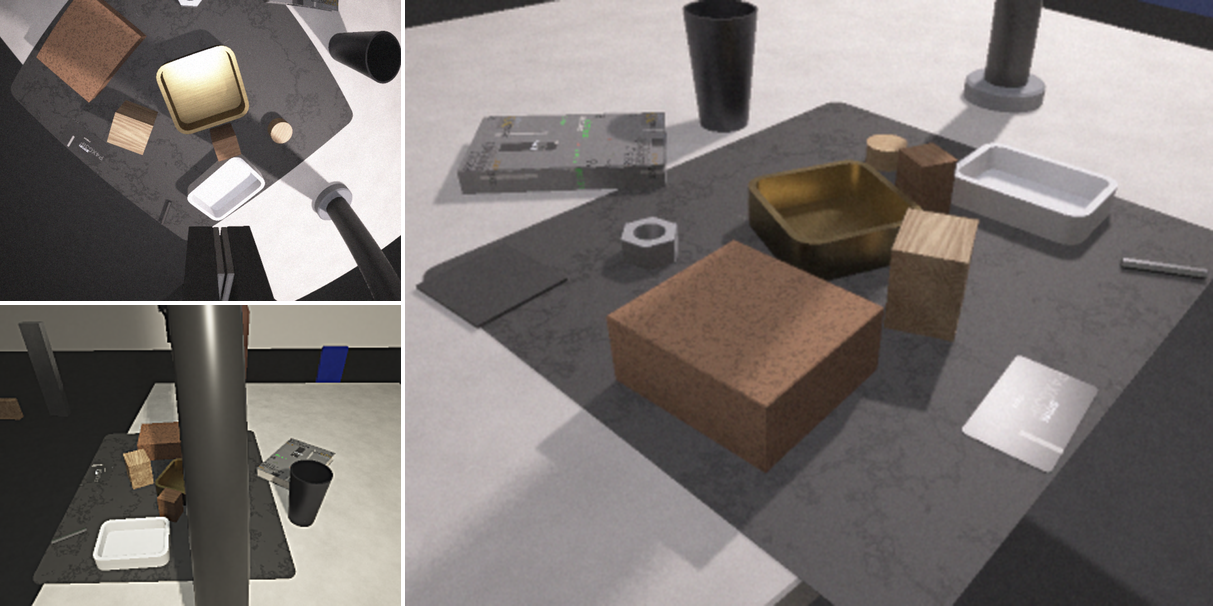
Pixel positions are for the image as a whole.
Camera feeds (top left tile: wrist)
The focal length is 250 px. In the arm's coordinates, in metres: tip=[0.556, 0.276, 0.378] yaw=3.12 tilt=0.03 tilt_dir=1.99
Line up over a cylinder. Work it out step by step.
Cylinder: at (279, 130)
Where the gripper would land: (196, 83)
Gap right in the image ≈ 0.139 m
Gap up in the image ≈ -0.068 m
Image right, in the arm's axes = (cos(yaw), sin(yaw)) = (cos(3.12), sin(3.12)) = (-1.000, 0.022)
Image up, in the arm's axes = (-sin(yaw), cos(yaw)) = (-0.022, -1.000)
Move = gap right × image right + gap up × image up = 0.139 × (-1.000, 0.022) + (-0.068) × (-0.022, -1.000) = (-0.138, 0.071) m
Goal = tip + move = (0.556, 0.276) + (-0.138, 0.071) = (0.418, 0.347) m
Length of the move = √((-0.138)² + 0.071²) = 0.155 m
Lined up to begin with (within 0.02 m)? 0.155 ≥ 0.02, so no
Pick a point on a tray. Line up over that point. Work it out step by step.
Tray: at (203, 89)
Where the gripper would land: (196, 83)
Gap right in the image ≈ 0.011 m
Gap up in the image ≈ -0.010 m
Image right, in the arm's axes = (cos(yaw), sin(yaw)) = (cos(3.12), sin(3.12)) = (-1.000, 0.022)
Image up, in the arm's axes = (-sin(yaw), cos(yaw)) = (-0.022, -1.000)
Move = gap right × image right + gap up × image up = 0.011 × (-1.000, 0.022) + (-0.010) × (-0.022, -1.000) = (-0.011, 0.010) m
Goal = tip + move = (0.556, 0.276) + (-0.011, 0.010) = (0.545, 0.286) m
Length of the move = √((-0.011)² + 0.010²) = 0.015 m
Lined up to begin with (within 0.02 m)? 0.015 < 0.02, so yes
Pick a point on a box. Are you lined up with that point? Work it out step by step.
Box: at (89, 46)
Where the gripper would land: (196, 83)
Gap right in the image ≈ -0.146 m
Gap up in the image ≈ 0.064 m
Image right, in the arm's axes = (cos(yaw), sin(yaw)) = (cos(3.12), sin(3.12)) = (-1.000, 0.022)
Image up, in the arm's axes = (-sin(yaw), cos(yaw)) = (-0.022, -1.000)
Move = gap right × image right + gap up × image up = -0.146 × (-1.000, 0.022) + 0.064 × (-0.022, -1.000) = (0.145, -0.067) m
Goal = tip + move = (0.556, 0.276) + (0.145, -0.067) = (0.701, 0.209) m
Length of the move = √(0.145² + (-0.067)²) = 0.160 m
Lined up (within 0.02 m)? 0.160 ≥ 0.02, so no
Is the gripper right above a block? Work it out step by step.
Block: at (225, 142)
Where the gripper would land: (196, 83)
Gap right in the image ≈ 0.043 m
Gap up in the image ≈ -0.075 m
Image right, in the arm's axes = (cos(yaw), sin(yaw)) = (cos(3.12), sin(3.12)) = (-1.000, 0.022)
Image up, in the arm's axes = (-sin(yaw), cos(yaw)) = (-0.022, -1.000)
Move = gap right × image right + gap up × image up = 0.043 × (-1.000, 0.022) + (-0.075) × (-0.022, -1.000) = (-0.041, 0.076) m
Goal = tip + move = (0.556, 0.276) + (-0.041, 0.076) = (0.515, 0.352) m
Length of the move = √((-0.041)² + 0.076²) = 0.086 m
Lined up (within 0.02 m)? 0.086 ≥ 0.02, so no
